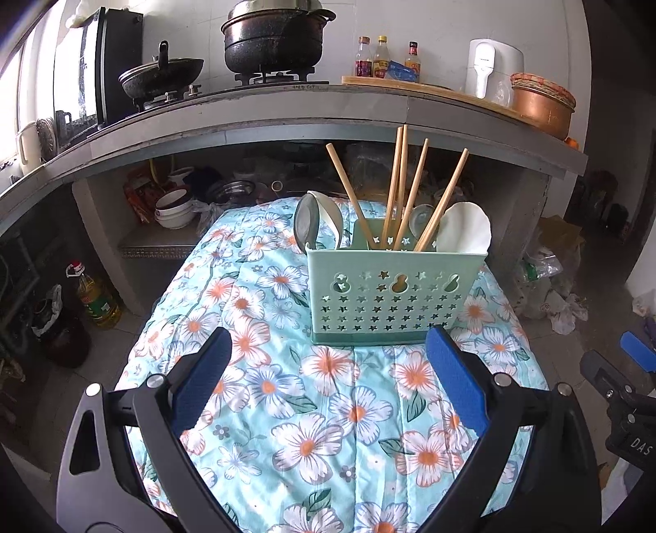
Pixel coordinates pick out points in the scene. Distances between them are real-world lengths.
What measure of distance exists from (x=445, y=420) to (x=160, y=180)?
124.4 cm

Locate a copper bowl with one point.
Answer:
(540, 102)

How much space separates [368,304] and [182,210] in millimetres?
750

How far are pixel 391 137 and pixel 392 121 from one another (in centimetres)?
5.2

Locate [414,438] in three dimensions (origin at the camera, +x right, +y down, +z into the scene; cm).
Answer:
(8.8, 18.5, 20.4)

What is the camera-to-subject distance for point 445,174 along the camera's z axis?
2.901 feet

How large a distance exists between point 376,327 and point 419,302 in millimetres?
61

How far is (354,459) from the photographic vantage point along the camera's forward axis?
189 mm

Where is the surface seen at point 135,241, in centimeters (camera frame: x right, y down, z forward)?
(-72.4, -7.3, 73.1)

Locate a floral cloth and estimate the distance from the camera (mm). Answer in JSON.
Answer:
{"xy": [328, 410], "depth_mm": 233}

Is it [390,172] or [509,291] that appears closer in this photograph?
[390,172]

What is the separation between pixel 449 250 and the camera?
0.268 m

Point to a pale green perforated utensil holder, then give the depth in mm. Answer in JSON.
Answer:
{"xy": [390, 295], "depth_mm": 257}

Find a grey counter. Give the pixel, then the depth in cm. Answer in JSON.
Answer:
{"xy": [286, 110], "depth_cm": 41.1}

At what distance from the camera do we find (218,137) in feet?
1.525

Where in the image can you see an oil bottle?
(96, 299)

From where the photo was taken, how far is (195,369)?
3.10 inches

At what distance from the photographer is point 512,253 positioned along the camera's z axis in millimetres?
668

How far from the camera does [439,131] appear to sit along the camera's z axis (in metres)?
0.425

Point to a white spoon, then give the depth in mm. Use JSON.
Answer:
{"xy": [465, 229], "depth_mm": 250}

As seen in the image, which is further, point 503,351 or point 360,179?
point 360,179

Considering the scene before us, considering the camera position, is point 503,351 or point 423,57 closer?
point 503,351

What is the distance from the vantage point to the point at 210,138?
0.462 metres
